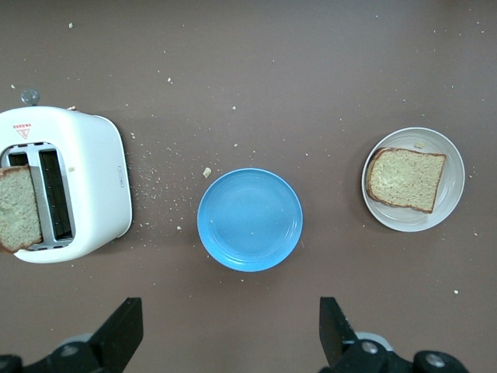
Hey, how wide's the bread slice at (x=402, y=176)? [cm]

13.8 cm

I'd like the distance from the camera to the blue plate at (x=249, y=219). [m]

0.585 m

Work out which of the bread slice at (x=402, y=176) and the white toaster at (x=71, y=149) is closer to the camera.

the white toaster

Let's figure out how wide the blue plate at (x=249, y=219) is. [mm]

199 mm

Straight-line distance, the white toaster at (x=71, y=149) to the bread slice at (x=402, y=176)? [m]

0.554 m

